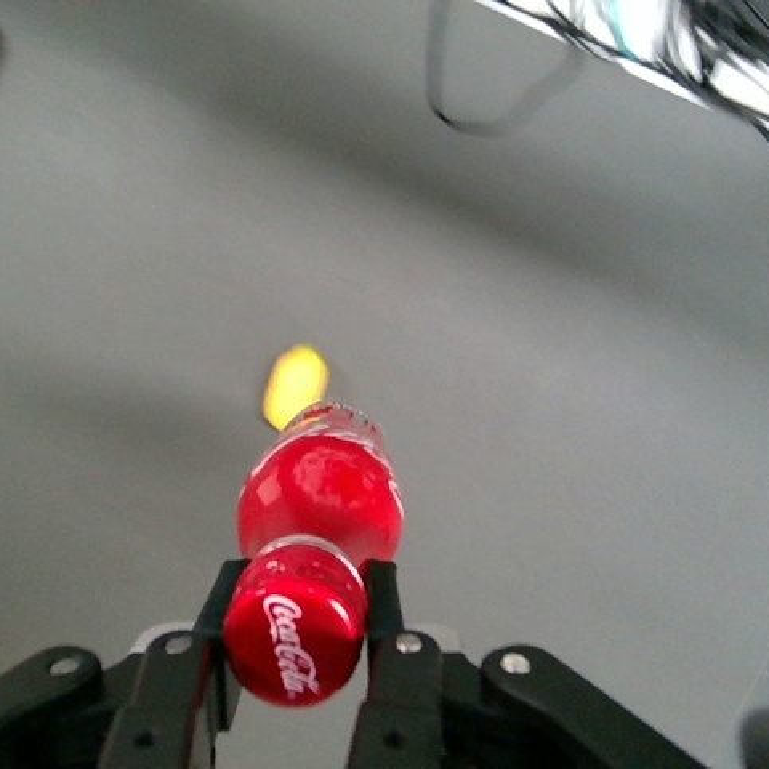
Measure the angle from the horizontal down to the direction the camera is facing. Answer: Approximately 83 deg
